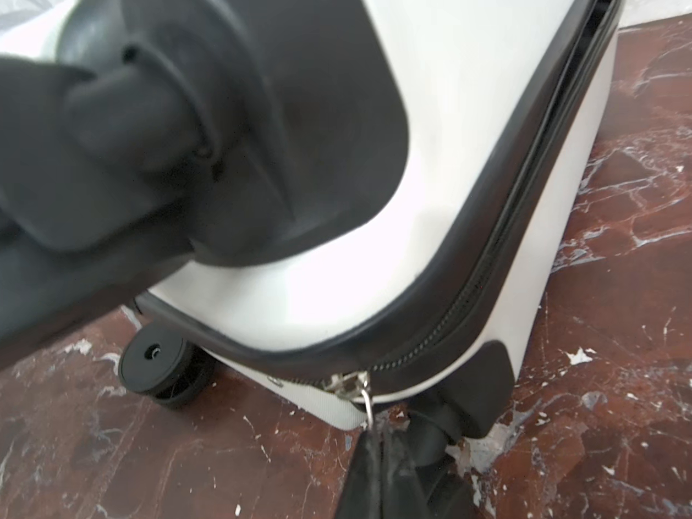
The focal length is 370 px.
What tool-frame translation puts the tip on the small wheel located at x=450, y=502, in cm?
Right by 3.3 centimetres; down by 8.0 centimetres; forward by 3.2 centimetres

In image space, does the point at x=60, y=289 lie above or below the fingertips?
Above

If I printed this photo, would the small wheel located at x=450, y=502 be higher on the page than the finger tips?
No

